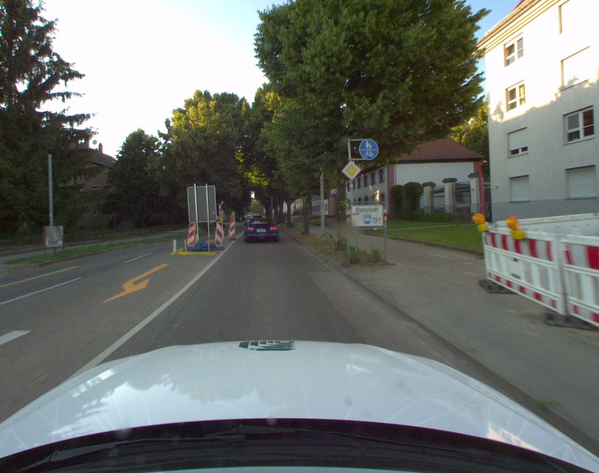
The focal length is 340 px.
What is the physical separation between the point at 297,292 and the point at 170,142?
27.5 metres

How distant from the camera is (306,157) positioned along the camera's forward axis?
12.3 metres

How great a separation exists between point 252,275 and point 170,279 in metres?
2.03

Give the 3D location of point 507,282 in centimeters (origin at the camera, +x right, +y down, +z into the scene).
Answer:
(330, 70, 596)

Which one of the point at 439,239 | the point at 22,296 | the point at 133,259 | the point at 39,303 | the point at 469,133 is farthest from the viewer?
the point at 469,133

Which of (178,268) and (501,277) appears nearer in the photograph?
(501,277)

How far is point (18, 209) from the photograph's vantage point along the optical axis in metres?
17.3

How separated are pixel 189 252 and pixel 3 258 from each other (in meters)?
7.34

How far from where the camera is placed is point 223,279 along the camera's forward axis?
8136 mm

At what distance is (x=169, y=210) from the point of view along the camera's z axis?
136 feet

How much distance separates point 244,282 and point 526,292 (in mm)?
5065

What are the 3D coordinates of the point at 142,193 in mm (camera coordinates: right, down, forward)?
(-19793, -5252, 40395)

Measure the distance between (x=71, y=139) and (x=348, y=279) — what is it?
20.7m

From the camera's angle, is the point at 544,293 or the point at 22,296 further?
the point at 22,296

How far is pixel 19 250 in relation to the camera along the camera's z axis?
1450cm

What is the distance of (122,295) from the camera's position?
6391 millimetres

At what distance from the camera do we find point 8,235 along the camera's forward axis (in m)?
17.2

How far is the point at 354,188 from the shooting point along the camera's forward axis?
55675 mm

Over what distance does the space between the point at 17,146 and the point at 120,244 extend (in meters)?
9.11

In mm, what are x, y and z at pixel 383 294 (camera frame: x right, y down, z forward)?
(1445, 992, 6336)

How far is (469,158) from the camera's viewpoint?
1635 inches

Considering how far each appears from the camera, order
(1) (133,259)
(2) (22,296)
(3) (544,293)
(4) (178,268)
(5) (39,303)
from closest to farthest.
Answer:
(3) (544,293), (5) (39,303), (2) (22,296), (4) (178,268), (1) (133,259)

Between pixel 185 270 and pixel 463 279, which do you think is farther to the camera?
pixel 185 270
